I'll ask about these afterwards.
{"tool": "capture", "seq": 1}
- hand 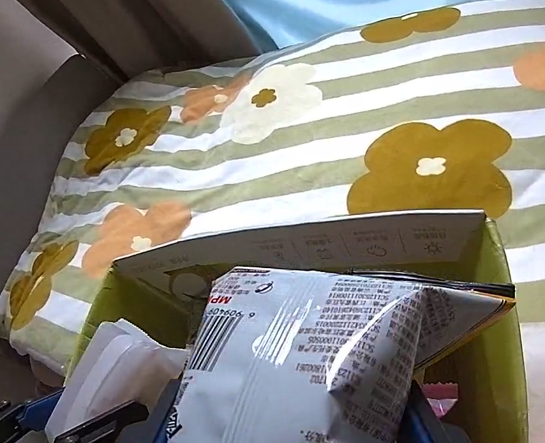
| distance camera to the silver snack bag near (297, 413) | 7.9 centimetres |
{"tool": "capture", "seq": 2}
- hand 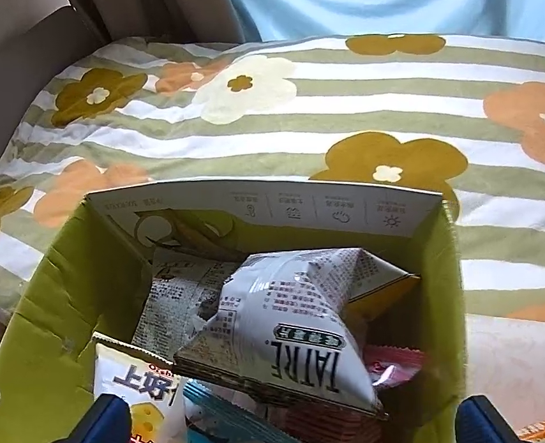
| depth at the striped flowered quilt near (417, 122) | 74.3 centimetres |
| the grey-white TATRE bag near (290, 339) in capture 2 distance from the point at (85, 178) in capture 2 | 82.5 centimetres |
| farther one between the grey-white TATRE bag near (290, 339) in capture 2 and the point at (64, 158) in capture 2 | The point at (64, 158) in capture 2 |
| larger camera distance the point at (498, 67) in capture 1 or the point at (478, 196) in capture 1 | The point at (498, 67) in capture 1 |
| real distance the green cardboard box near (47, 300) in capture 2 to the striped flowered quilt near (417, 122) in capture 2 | 71.4 centimetres |
